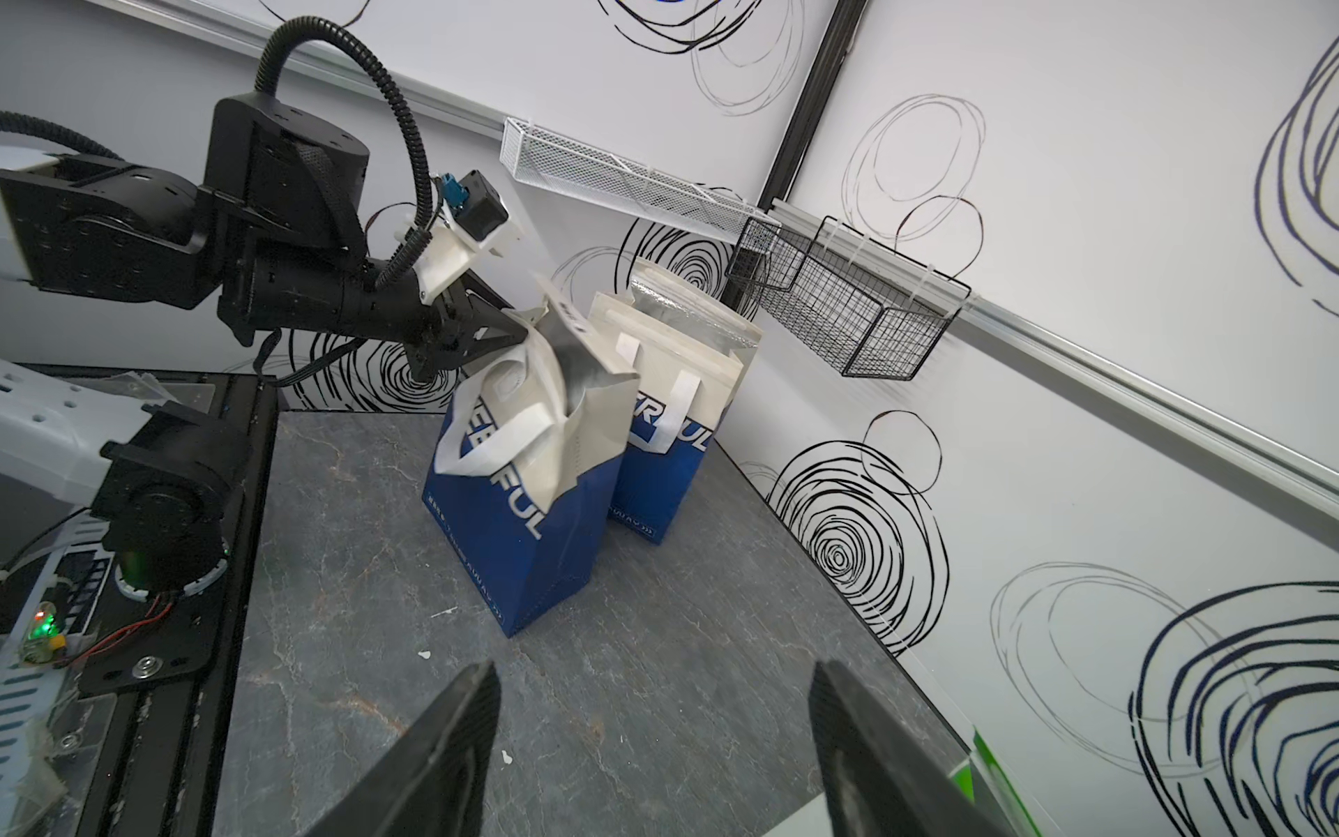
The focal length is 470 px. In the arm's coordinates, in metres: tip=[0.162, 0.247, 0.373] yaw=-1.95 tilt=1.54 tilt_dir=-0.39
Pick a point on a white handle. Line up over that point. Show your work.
White handle: pixel (499, 448)
Where the gripper would land: below the image
Error right in the image ~ -0.095 m
Error up in the image ~ 0.272 m
Image right, in the arm's axes = (cos(yaw), sin(yaw)) = (cos(-1.95), sin(-1.95)) = (-0.370, -0.929)
Image up, in the arm's axes = (-sin(yaw), cos(yaw)) = (0.929, -0.370)
Move = error right * image right + error up * image up = -0.095 * (-0.370, -0.929) + 0.272 * (0.929, -0.370) = (0.288, -0.012) m
Target = tip + move = (0.162, 0.247) + (0.288, -0.012) = (0.450, 0.235) m
Length of the move = sqrt(0.288**2 + (-0.012)**2) = 0.288 m
Lined up before moving (within 0.02 m)? 0.288 >= 0.02, so no
